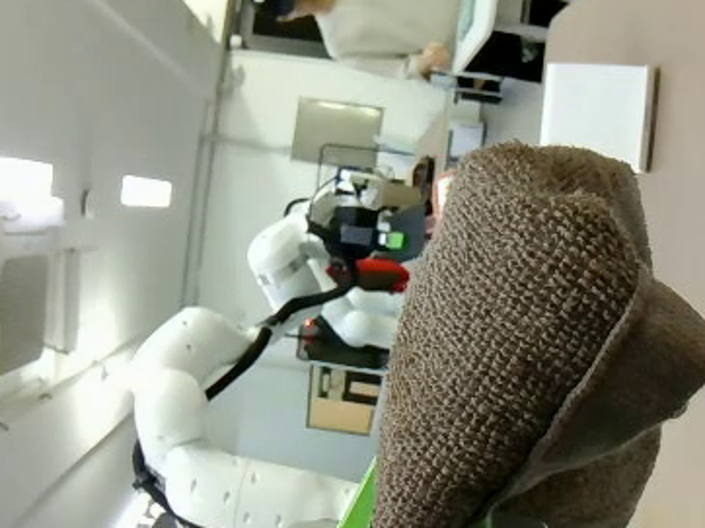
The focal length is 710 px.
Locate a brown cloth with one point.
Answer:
(522, 351)

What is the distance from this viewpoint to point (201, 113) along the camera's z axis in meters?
5.749

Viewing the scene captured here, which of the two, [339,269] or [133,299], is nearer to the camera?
[339,269]

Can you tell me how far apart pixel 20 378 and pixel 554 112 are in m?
3.047

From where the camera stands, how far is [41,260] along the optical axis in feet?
10.385

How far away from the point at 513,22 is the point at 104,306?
315.0cm

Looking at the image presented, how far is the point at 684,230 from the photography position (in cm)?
56.4

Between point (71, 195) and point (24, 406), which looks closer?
point (24, 406)

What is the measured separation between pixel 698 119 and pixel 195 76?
5.247 m

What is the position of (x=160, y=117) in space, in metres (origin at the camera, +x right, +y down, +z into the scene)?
(-1.319, -0.995, 4.699)

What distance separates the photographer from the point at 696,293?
52.9cm

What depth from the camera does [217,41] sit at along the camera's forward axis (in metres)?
5.742

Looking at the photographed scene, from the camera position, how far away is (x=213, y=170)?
6062 mm

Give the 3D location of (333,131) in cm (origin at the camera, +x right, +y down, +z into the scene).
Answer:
(-16.4, -112.8, 601.2)

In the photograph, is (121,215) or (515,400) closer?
(515,400)

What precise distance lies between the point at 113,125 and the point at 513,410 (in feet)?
13.416

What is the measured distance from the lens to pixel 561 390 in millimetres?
105

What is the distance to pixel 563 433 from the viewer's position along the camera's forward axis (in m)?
0.110
